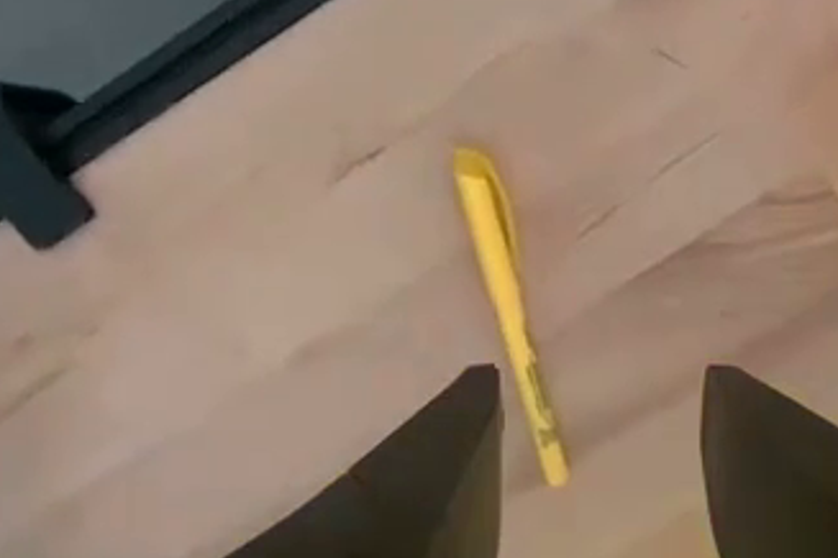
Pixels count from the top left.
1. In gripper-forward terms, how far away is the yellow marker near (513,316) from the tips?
It's 19.6cm.
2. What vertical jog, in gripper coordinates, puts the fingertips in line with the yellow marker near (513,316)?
You'd move 7.5cm down.
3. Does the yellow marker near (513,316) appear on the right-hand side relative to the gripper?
No
